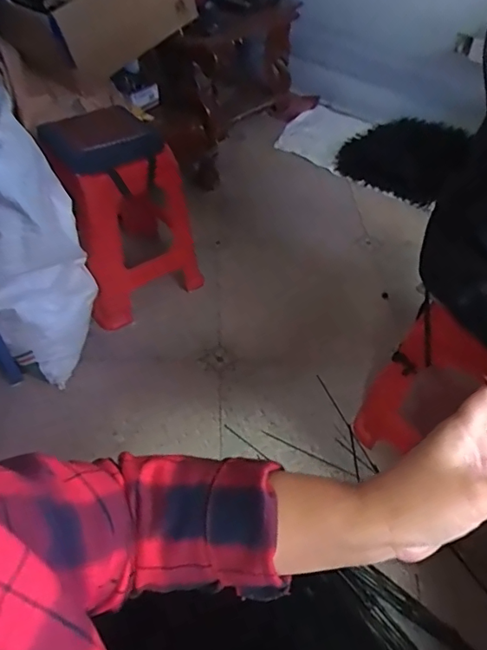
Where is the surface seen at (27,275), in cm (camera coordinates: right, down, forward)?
(-60.0, -13.8, 144.2)

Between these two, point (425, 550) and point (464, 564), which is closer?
point (425, 550)

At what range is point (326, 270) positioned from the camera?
6.960ft

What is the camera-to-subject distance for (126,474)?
14.74 inches

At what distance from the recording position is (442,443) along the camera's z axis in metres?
0.312

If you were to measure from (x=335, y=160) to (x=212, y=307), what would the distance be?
1.248 meters

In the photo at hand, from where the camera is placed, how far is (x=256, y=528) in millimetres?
328

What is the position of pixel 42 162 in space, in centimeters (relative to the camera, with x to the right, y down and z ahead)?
(-54.5, -43.9, 140.5)

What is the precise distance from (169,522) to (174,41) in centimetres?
238.9

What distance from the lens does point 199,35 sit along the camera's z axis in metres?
2.323

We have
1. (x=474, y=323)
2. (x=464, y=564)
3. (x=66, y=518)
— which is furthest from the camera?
(x=464, y=564)

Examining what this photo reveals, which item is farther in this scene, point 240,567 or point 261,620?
point 261,620

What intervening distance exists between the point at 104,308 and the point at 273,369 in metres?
0.606

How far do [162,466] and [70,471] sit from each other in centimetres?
6.7

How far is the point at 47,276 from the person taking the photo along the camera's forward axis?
1.505 meters

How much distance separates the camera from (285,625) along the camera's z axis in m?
1.077

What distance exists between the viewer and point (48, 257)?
4.717 ft

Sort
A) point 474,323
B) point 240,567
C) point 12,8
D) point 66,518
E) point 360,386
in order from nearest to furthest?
1. point 66,518
2. point 240,567
3. point 474,323
4. point 360,386
5. point 12,8

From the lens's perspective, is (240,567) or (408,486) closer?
(408,486)

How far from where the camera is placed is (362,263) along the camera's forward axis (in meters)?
2.108

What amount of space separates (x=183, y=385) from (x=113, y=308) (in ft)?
1.272

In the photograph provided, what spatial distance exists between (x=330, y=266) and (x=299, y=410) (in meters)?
0.778

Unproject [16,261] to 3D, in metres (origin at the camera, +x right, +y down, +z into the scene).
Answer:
(-0.599, -0.168, 1.373)
